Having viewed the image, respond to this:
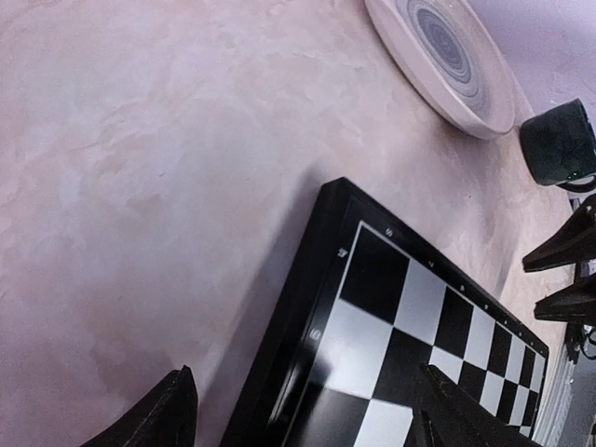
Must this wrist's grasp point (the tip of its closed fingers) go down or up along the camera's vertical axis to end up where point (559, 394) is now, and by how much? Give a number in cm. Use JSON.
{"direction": "down", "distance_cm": 16.9}

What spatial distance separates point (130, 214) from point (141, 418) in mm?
65

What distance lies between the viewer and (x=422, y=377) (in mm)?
86

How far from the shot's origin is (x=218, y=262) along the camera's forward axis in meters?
0.114

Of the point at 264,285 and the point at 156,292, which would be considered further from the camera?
the point at 264,285

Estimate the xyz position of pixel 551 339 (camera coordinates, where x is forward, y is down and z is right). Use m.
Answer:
(0.281, 0.131, 0.287)

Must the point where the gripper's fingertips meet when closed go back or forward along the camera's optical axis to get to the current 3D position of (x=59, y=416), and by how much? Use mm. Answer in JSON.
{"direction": "back", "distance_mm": 21}

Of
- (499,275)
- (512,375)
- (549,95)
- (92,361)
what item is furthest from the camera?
(549,95)

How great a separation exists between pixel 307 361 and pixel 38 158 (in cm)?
11.6

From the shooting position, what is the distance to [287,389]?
9.9cm

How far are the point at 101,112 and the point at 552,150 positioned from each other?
0.388 metres

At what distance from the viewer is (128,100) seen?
105 mm

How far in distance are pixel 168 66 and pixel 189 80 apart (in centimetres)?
1.1

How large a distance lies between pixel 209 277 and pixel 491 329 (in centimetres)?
16.8

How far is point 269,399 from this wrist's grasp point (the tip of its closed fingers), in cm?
1.3

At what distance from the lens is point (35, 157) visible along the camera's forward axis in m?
0.085

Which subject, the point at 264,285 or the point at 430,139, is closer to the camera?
the point at 264,285

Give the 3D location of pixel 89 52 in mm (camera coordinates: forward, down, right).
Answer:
(98, -67, -82)

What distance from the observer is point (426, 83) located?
181mm

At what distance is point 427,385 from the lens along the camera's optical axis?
0.266 ft

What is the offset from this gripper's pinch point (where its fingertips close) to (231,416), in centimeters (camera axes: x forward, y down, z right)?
(0.8, 1.8, -2.5)

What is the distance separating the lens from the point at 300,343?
0.106m

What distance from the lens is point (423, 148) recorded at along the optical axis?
19.1 centimetres

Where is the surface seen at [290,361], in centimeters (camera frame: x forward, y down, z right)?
(10.2, 4.5, -0.3)

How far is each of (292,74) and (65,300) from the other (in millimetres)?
135

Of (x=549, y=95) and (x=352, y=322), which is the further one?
(x=549, y=95)

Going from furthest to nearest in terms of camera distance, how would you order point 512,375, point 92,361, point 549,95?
point 549,95, point 512,375, point 92,361
